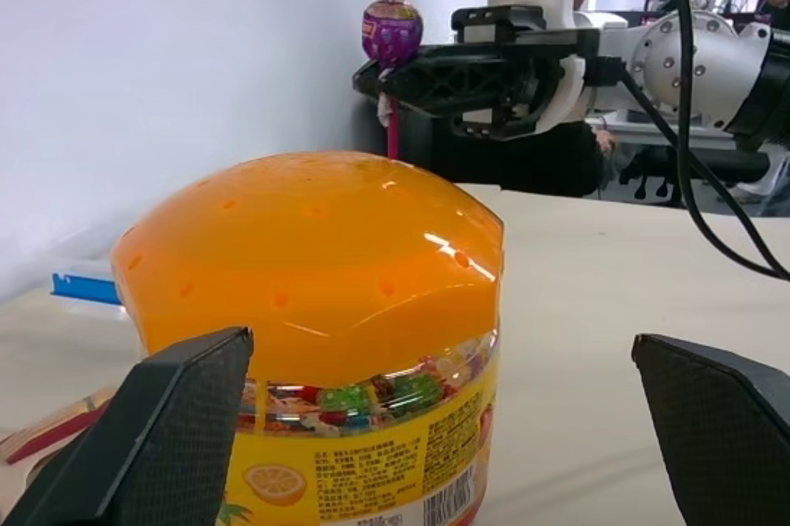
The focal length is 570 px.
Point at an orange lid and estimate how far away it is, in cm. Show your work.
Location: (358, 261)
Edges: (114, 268), (500, 268)
Size in pixels = 500 - 114 = 386 px
Actual size: about 11.7 cm
Depth = focal length * actual size / size in pixels = 570 * 11.7 / 386 = 17.3 cm
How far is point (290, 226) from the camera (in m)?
0.165
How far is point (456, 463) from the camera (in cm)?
18.9
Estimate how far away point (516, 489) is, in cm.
33.5
